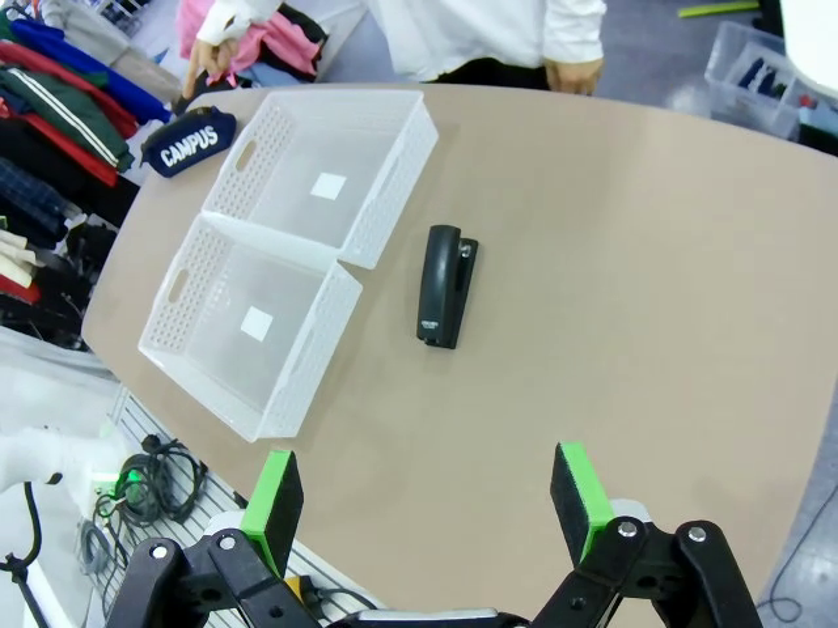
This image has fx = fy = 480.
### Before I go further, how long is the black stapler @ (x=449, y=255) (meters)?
Approx. 0.116 meters.

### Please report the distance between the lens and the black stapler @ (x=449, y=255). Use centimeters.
Approx. 44.8 centimeters.

